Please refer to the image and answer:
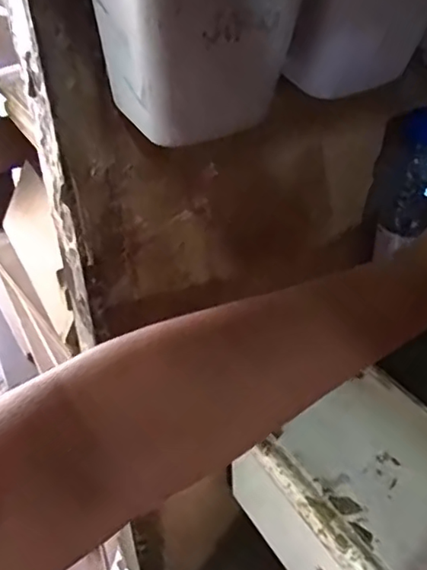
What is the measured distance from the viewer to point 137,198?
1.447 feet

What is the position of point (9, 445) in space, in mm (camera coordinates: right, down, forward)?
(-92, 72, 269)

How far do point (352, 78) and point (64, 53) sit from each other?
189 mm

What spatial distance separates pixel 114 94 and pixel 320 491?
33.1 centimetres

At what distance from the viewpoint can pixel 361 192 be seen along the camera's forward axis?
1.869 ft

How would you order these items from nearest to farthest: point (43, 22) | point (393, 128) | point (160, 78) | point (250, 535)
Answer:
1. point (160, 78)
2. point (43, 22)
3. point (393, 128)
4. point (250, 535)

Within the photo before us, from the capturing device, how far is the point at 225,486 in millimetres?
677

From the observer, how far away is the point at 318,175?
0.53 metres

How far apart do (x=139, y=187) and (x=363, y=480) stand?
0.28 meters

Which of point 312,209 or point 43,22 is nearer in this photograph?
point 43,22

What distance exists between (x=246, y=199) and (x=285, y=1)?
7.69 inches

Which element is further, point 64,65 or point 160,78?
point 64,65

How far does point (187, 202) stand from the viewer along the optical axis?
0.47 m

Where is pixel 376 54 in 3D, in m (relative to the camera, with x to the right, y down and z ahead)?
(0.106, -0.150, 0.402)

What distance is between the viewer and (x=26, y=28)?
1.243 ft

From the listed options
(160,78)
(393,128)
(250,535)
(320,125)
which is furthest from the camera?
(250,535)

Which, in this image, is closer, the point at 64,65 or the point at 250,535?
the point at 64,65

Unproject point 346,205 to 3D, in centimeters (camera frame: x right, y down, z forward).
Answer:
(12.2, -7.4, 56.7)

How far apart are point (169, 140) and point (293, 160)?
0.18m

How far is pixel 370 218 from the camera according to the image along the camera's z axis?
577mm

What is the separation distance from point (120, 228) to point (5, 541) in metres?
0.24

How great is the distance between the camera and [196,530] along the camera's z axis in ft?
2.27

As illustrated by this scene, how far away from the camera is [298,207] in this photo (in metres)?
0.54
